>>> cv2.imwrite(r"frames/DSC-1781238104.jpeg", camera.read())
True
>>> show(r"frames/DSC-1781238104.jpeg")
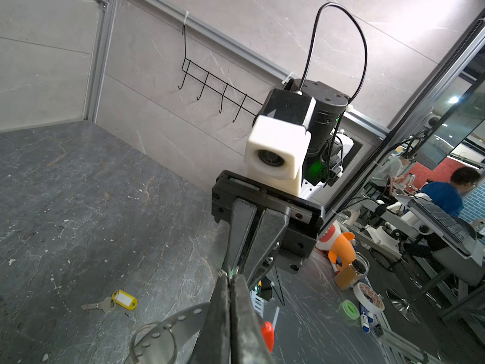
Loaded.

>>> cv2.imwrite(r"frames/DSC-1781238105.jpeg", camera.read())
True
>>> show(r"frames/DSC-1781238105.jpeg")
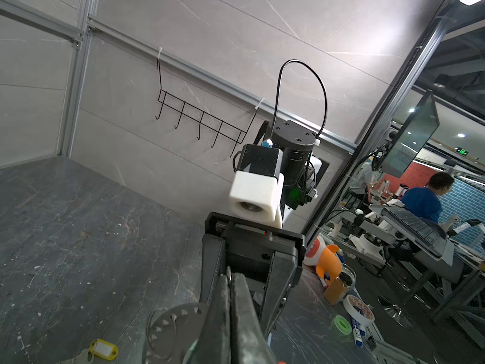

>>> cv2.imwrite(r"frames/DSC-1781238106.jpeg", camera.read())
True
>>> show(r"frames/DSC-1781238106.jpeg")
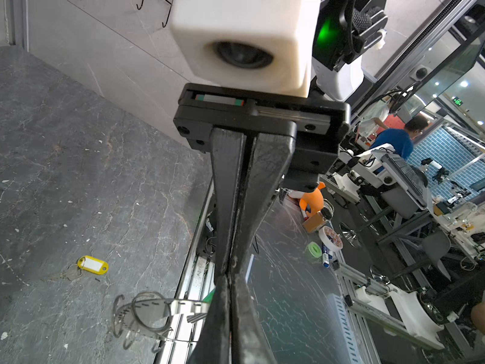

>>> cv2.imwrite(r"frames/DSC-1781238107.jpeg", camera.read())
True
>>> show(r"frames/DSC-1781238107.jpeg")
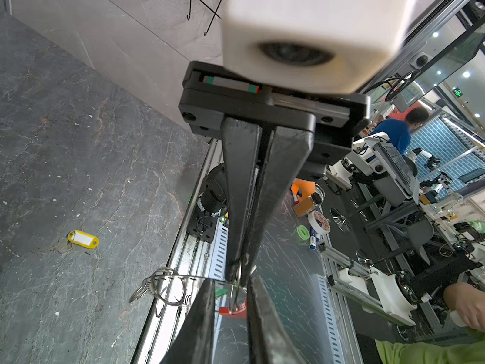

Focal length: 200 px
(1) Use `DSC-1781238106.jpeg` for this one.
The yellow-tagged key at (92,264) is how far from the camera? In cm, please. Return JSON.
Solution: {"result_cm": 34.7}
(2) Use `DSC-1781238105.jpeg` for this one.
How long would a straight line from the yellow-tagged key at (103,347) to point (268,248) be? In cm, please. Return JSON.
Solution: {"result_cm": 37.7}
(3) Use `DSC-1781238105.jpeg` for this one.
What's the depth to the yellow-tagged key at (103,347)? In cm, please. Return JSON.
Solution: {"result_cm": 35.4}
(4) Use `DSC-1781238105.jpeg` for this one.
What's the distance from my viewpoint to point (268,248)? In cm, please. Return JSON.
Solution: {"result_cm": 19.4}
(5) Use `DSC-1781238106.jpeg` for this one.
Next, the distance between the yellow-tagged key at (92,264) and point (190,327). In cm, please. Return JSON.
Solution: {"result_cm": 20.3}
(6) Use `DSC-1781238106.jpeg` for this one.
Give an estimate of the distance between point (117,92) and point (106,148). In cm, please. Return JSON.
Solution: {"result_cm": 28.9}
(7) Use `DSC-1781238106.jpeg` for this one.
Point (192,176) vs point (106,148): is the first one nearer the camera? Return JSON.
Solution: {"result": false}
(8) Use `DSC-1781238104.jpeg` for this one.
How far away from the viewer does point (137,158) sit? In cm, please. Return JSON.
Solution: {"result_cm": 74.6}
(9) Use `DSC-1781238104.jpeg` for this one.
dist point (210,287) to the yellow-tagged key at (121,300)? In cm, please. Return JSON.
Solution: {"result_cm": 19.1}
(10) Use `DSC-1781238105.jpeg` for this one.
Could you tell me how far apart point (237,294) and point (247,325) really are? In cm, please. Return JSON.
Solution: {"result_cm": 1.3}
